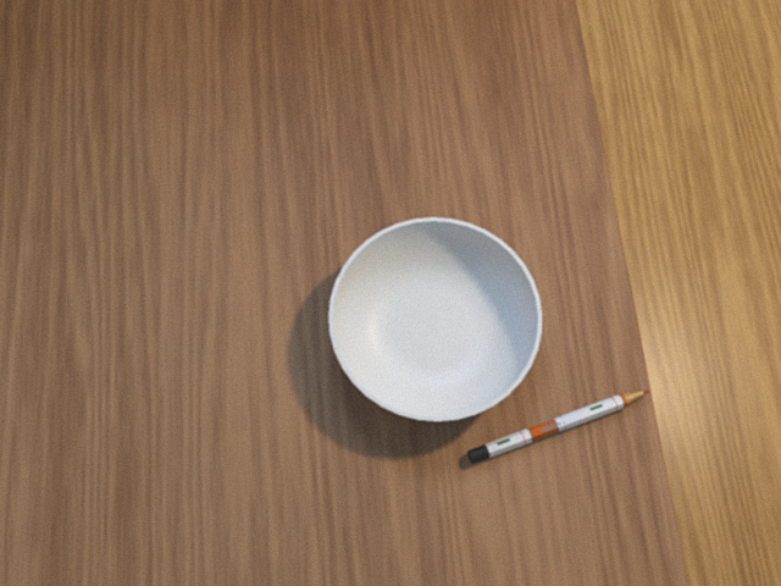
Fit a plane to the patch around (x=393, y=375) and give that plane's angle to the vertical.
62°
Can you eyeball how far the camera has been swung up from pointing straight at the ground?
19°
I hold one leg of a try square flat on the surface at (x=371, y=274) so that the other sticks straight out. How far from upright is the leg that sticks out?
43°
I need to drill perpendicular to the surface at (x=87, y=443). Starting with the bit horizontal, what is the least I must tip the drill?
90°
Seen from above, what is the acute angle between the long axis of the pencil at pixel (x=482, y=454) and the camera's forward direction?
70°
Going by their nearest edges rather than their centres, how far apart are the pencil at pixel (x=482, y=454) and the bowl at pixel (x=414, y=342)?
1.2 inches
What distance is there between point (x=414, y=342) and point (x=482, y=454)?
4.0 inches
